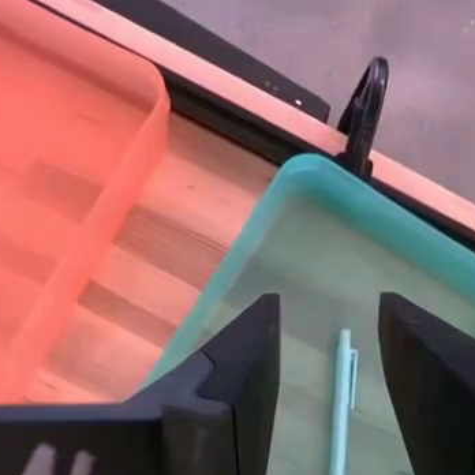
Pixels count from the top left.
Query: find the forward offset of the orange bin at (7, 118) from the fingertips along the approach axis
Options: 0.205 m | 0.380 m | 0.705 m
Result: 0.205 m
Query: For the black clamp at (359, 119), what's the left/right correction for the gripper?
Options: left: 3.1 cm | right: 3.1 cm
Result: right: 3.1 cm
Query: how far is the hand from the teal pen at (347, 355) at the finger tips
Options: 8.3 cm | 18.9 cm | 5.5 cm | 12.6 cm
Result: 18.9 cm
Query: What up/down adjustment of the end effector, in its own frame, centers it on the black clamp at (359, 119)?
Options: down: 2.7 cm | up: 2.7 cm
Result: up: 2.7 cm
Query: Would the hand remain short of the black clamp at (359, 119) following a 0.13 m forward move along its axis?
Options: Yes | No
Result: Yes
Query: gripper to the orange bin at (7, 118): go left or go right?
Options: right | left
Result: left
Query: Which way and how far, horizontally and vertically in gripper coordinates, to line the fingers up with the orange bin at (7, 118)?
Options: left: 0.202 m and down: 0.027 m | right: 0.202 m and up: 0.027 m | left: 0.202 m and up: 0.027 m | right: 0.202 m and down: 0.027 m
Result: left: 0.202 m and up: 0.027 m
